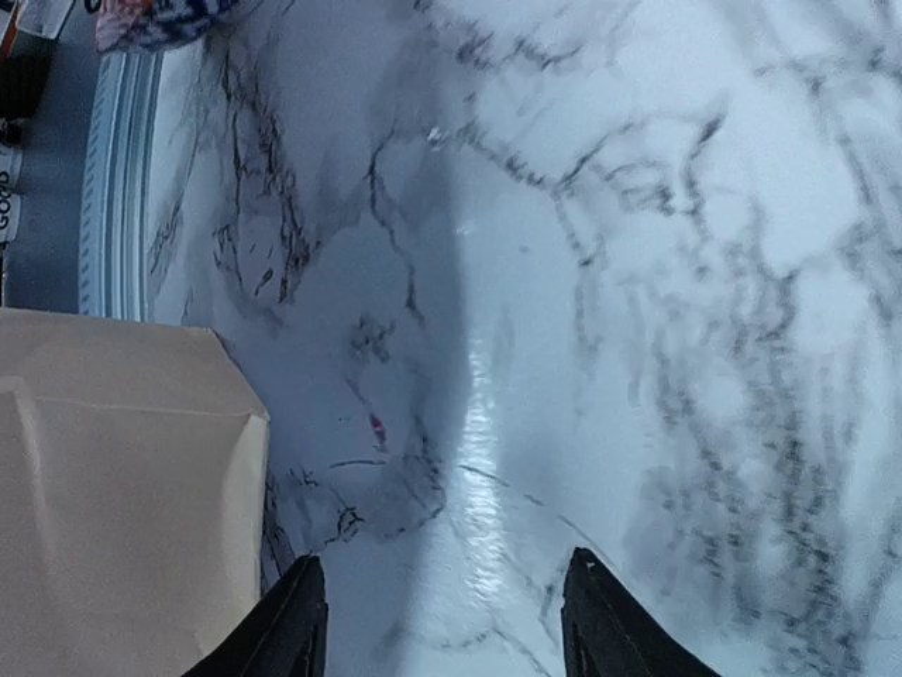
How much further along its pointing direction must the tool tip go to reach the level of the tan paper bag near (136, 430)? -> 35 mm
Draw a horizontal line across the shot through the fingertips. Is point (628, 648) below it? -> yes
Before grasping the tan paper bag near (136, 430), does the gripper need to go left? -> yes
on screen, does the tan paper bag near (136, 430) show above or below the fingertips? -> above
